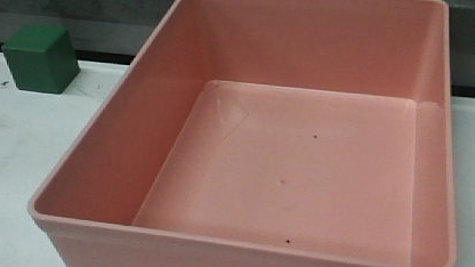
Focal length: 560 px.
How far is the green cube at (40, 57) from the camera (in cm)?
56.0
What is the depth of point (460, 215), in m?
0.458
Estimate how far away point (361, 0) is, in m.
0.508
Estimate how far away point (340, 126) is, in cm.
53.8
